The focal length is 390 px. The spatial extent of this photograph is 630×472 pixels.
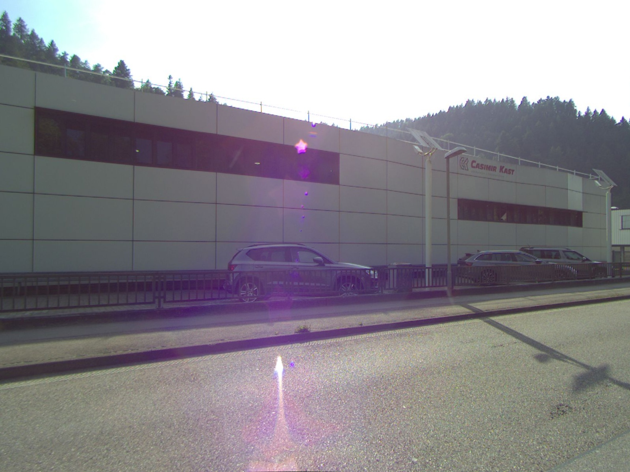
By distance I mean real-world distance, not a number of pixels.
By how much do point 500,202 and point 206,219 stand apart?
20.2 m

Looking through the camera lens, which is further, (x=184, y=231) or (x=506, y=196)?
(x=506, y=196)

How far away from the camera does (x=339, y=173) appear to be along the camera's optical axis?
18.5 meters

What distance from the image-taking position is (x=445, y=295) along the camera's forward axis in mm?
9957

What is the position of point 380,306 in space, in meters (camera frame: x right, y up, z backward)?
(1.34, -1.40, -8.07)

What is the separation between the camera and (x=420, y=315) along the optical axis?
731 centimetres

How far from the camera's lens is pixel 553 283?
538 inches

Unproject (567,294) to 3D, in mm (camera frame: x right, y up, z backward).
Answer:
(6708, -1515, -10620)

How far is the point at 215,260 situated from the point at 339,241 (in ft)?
19.9

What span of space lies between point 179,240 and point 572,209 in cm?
3081

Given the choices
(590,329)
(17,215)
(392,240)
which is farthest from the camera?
(392,240)

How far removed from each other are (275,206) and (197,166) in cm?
364

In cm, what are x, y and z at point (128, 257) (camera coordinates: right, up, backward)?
(-677, -75, -1376)

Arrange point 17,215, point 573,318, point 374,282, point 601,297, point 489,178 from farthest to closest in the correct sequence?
1. point 489,178
2. point 17,215
3. point 601,297
4. point 374,282
5. point 573,318

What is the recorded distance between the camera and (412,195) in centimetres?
2158

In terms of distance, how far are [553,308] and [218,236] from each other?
1127 centimetres

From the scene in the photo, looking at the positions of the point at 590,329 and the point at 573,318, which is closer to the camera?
the point at 590,329

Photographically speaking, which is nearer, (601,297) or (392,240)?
(601,297)

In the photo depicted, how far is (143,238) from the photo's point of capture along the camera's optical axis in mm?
13996

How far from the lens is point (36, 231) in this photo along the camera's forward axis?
40.2 feet

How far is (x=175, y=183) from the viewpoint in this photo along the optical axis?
1451cm

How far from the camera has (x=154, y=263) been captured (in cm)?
1415

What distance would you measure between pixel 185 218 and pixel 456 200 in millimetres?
16528
